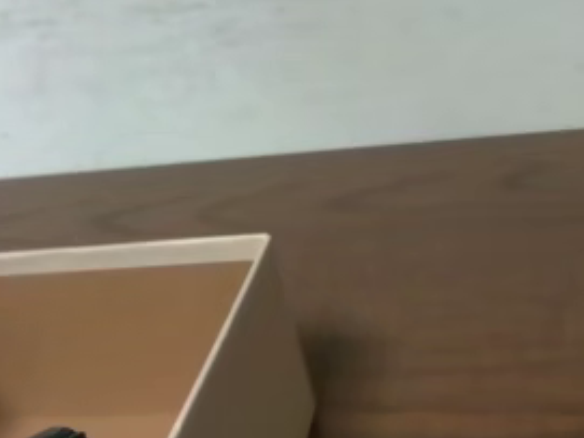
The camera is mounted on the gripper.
Q: How far away does the point at x=74, y=352 sit from the point where this was shot?
A: 35.7 centimeters
Q: How far away from the viewer does the point at x=509, y=55 sit?
A: 56.0 centimeters
Q: Camera distance of the point at x=292, y=24?
A: 59.6 centimeters
Q: I'm wondering how far the point at x=33, y=85 is from the point at x=141, y=3.
A: 13.9 centimeters
Q: distance camera the point at x=39, y=221
A: 61.8 centimeters
Q: what is distance between the point at x=39, y=221 and the point at x=136, y=143
A: 11.9 centimeters
